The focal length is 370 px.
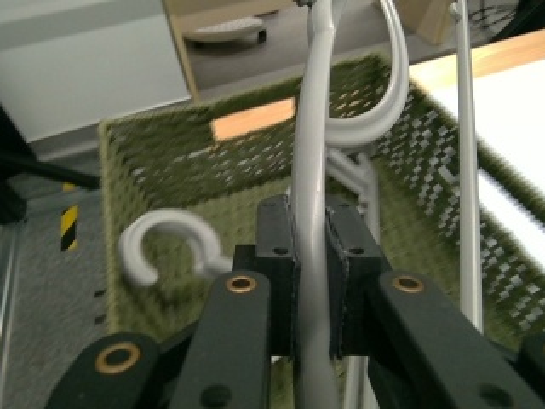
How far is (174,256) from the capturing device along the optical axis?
34.3cm

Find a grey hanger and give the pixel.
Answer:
(314, 154)

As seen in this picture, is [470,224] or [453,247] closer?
[470,224]

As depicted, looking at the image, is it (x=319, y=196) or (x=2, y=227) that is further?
(x=2, y=227)

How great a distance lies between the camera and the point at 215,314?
0.212 feet

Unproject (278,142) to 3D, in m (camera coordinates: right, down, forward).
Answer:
(0.006, -0.063, 0.372)

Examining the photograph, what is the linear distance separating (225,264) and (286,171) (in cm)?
17.1

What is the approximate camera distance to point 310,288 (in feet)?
0.284

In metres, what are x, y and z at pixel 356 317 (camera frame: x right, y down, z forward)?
(0.018, 0.025, 0.081)

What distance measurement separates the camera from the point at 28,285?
103.7cm

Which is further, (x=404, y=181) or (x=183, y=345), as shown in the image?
(x=404, y=181)

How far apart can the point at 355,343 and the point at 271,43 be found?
75.58 inches

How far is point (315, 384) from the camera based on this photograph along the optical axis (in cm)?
7.8

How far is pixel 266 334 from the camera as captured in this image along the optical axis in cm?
6.0

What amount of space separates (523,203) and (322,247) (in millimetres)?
196

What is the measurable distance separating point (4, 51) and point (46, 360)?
913mm

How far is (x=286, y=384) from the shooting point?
0.865ft

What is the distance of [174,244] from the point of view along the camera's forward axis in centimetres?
35.1
